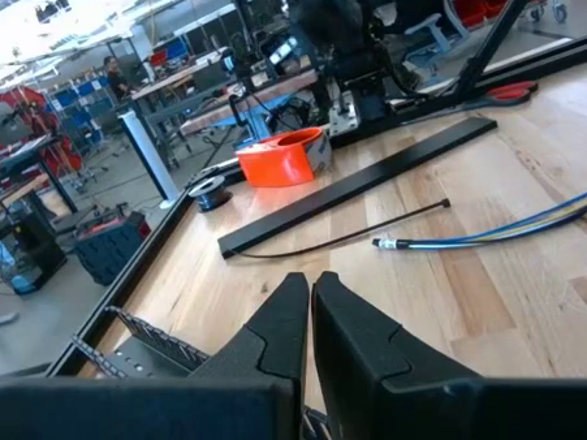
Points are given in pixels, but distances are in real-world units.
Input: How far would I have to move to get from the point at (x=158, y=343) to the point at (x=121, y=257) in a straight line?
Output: 8.6 feet
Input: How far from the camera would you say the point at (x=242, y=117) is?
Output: 7.3 feet
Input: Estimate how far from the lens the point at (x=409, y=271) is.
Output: 1.2 feet
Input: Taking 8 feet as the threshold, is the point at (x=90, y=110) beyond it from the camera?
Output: yep
